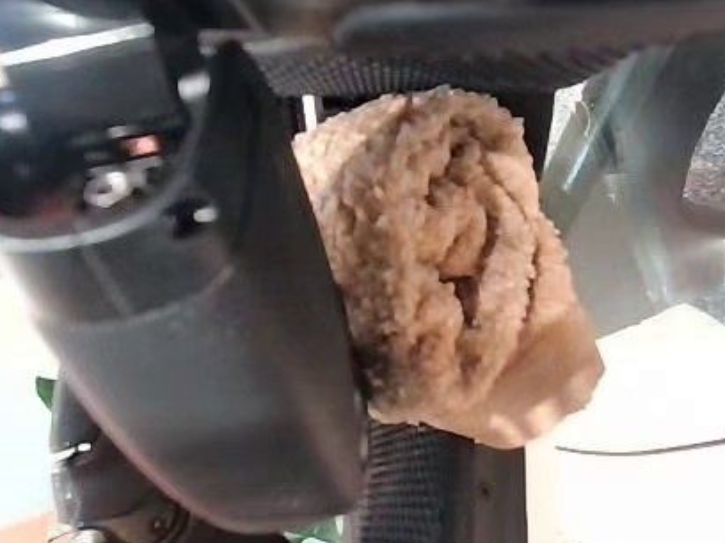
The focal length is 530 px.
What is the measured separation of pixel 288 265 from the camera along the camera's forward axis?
2.68 inches

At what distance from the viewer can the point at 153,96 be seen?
0.058m

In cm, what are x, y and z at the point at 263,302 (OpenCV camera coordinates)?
(-1.2, 0.4, 6.5)

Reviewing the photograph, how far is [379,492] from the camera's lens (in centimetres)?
16.3

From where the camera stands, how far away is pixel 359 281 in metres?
0.091

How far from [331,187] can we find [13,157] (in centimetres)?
4.8

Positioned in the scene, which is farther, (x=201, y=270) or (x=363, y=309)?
(x=363, y=309)

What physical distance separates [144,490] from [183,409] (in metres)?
0.106

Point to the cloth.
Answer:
(439, 267)

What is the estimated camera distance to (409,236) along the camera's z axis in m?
0.090

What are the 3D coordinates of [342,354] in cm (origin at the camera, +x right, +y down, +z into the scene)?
(-0.3, 1.3, 8.4)

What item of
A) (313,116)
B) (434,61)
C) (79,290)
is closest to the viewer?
(79,290)

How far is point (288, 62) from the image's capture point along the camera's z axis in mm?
86

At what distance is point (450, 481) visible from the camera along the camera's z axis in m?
0.146

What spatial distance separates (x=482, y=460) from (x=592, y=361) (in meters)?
0.054

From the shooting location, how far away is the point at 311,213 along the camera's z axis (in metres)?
0.075

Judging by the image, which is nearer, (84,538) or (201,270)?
(201,270)

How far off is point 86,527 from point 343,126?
130 mm
